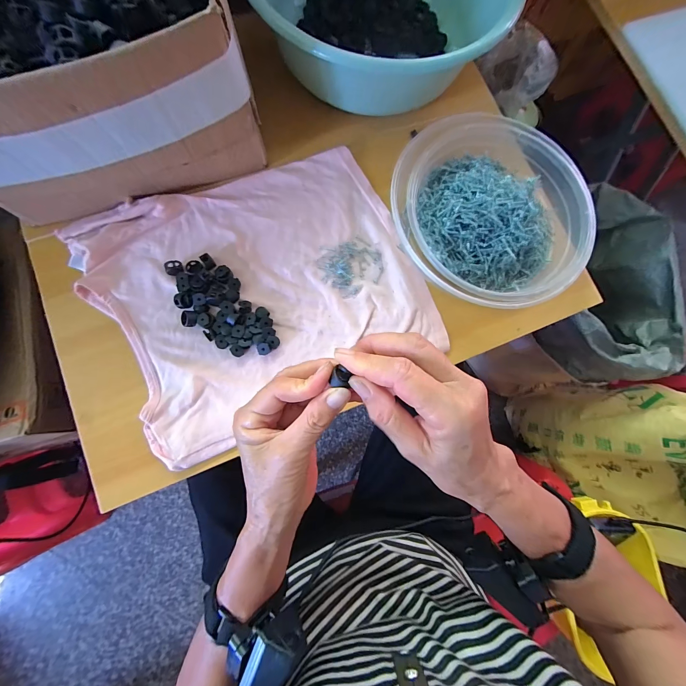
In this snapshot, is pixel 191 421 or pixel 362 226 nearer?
pixel 191 421

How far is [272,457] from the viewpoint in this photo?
20.3cm

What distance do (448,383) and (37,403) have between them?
1.506 feet

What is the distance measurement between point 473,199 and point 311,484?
31.9 centimetres

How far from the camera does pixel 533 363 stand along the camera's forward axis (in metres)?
0.645

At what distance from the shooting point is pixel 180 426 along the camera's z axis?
29.4 centimetres

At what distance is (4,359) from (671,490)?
1.104 meters

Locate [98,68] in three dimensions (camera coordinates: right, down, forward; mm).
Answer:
(-161, -181, 193)

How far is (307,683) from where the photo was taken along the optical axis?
22.4 centimetres

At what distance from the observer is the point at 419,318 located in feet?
1.086

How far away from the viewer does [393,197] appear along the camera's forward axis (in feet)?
1.018

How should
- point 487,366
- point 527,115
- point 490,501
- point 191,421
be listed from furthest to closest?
point 487,366, point 527,115, point 191,421, point 490,501

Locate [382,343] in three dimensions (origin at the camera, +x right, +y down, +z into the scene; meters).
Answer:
(0.026, 0.000, 0.191)

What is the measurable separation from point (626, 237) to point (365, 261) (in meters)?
0.618

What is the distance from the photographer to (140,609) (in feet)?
2.337

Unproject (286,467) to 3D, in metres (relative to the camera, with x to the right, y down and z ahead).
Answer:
(-0.038, 0.084, 0.199)

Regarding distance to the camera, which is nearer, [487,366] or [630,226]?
[630,226]

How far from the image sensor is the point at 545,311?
0.342 meters

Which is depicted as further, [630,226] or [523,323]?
[630,226]

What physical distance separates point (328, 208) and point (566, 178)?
274mm

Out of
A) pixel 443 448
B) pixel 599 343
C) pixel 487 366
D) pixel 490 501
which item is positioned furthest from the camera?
pixel 487 366

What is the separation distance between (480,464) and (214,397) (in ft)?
0.823

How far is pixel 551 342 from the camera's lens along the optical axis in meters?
0.590
